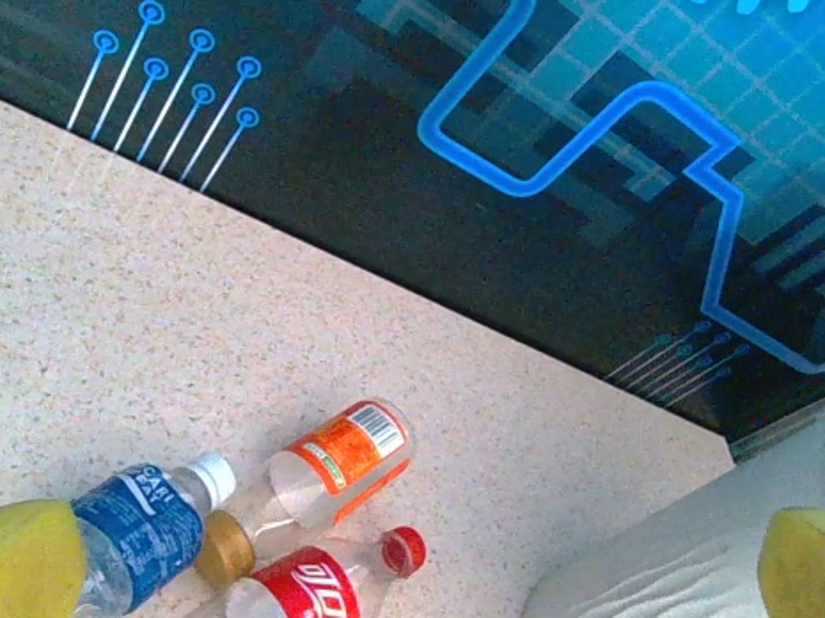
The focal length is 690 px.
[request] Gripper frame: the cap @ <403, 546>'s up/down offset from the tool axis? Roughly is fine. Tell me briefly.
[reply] Go 28 cm down.
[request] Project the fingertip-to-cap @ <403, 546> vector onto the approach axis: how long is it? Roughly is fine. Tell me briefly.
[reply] About 25 cm.
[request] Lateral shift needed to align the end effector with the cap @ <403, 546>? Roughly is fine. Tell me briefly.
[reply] Estimate: 1 cm left.
